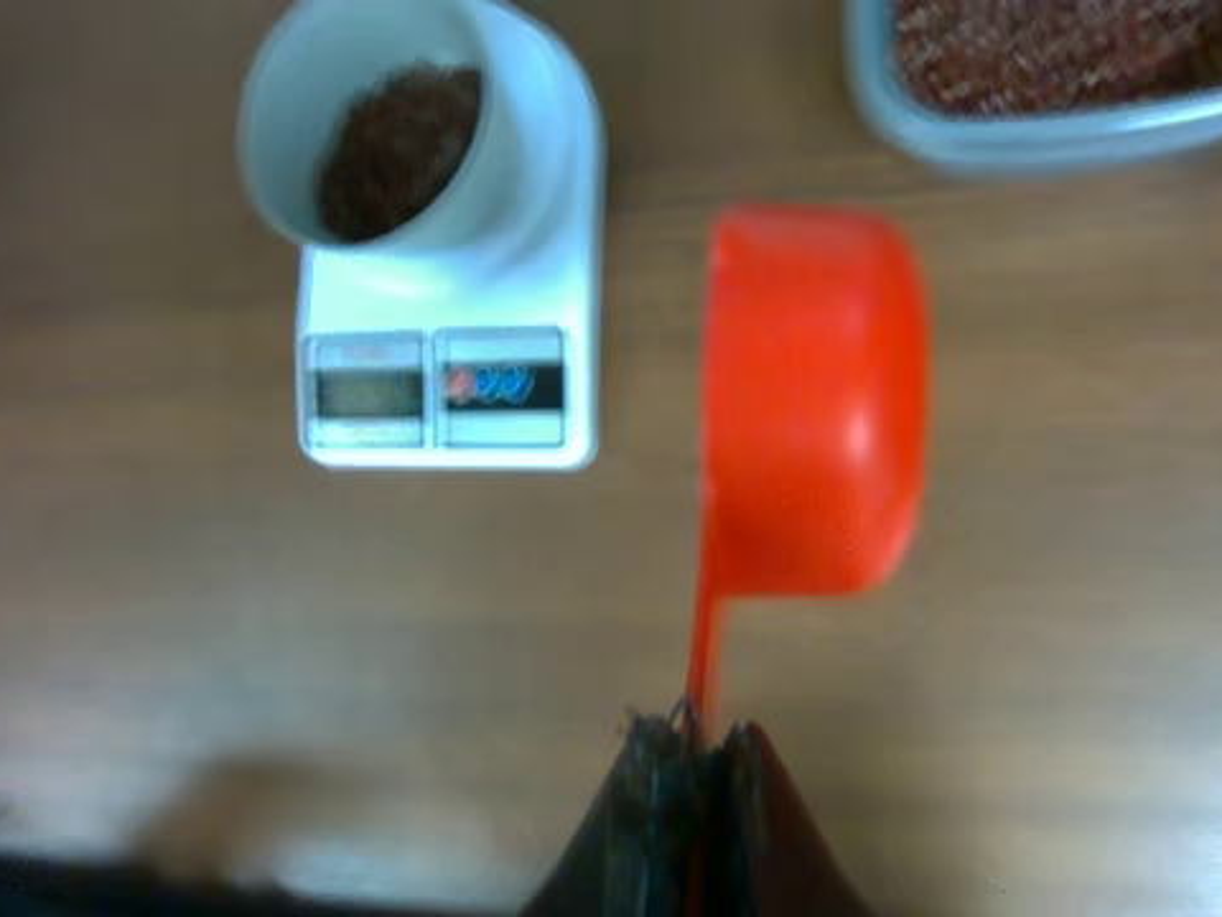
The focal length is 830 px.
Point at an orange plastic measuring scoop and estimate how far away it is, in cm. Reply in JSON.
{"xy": [813, 322], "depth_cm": 10.1}
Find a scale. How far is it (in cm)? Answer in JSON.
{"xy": [446, 329], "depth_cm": 39.4}
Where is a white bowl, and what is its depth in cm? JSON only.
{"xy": [1118, 136], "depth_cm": 27.6}
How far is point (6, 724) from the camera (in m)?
0.473
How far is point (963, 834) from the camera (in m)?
0.338
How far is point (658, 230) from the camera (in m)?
0.394
